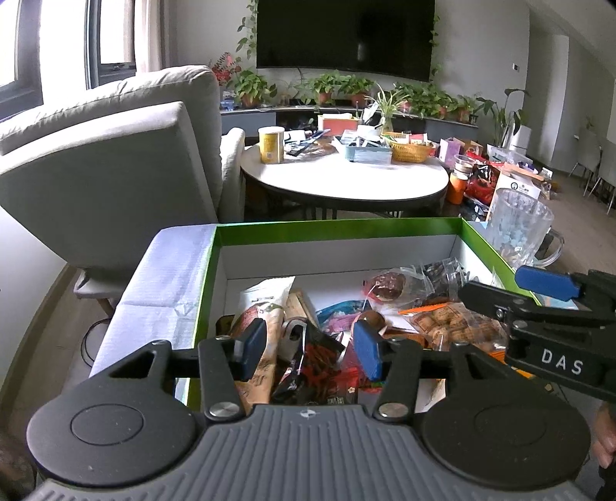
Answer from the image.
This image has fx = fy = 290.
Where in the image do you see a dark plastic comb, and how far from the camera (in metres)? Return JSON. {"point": null, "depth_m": null}
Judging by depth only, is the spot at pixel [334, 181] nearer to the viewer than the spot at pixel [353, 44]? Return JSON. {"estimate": true}
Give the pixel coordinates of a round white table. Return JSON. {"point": [347, 179]}
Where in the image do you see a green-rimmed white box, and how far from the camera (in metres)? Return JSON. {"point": [335, 226], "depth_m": 0.293}
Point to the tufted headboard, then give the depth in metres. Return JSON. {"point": null, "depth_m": null}
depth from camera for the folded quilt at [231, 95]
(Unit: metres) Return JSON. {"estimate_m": null}
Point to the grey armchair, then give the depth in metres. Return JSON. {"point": [116, 174], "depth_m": 0.444}
